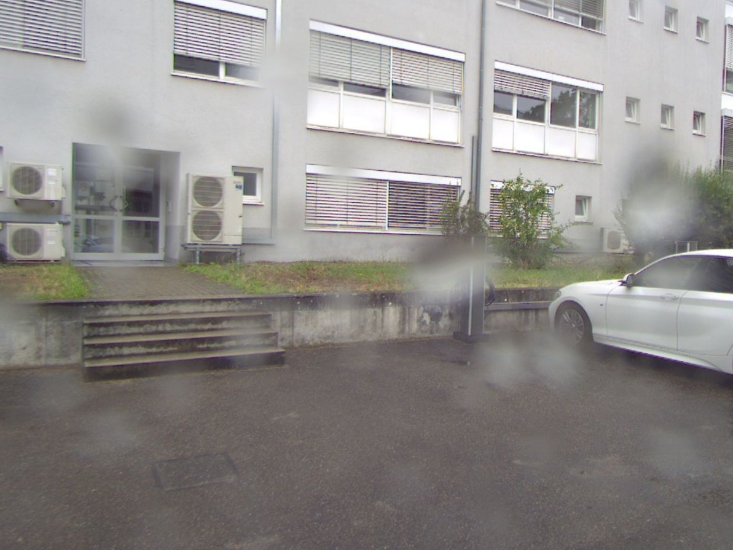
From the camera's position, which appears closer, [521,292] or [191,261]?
[521,292]

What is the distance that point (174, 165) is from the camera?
12468 millimetres

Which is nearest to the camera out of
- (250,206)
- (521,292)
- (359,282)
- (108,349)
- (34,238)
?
(108,349)

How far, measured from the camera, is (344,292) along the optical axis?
815cm

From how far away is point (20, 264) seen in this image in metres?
10.1

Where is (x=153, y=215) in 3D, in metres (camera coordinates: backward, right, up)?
(-13.71, -4.71, 1.28)

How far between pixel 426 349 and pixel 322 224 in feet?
20.7

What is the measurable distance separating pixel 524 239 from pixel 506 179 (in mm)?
1444

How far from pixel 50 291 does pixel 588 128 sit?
15524 mm

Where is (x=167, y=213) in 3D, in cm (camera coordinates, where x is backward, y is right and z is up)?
(-1331, -428, 129)

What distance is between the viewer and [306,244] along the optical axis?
44.8 feet

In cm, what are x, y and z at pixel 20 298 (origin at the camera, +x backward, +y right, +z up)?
(-642, -352, -22)

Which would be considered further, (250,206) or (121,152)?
(121,152)

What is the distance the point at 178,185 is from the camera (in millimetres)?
12275

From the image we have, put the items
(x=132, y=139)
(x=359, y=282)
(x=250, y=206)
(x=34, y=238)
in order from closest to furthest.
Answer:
1. (x=359, y=282)
2. (x=34, y=238)
3. (x=132, y=139)
4. (x=250, y=206)

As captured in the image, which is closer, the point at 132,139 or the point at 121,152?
the point at 132,139

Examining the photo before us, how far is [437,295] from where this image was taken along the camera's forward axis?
28.7ft

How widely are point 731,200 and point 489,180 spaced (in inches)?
226

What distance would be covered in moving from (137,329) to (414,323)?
3.69 metres

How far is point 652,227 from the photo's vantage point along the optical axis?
13.2 m

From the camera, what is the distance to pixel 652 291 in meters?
6.91

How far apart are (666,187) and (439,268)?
6454mm

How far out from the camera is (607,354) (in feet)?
24.6
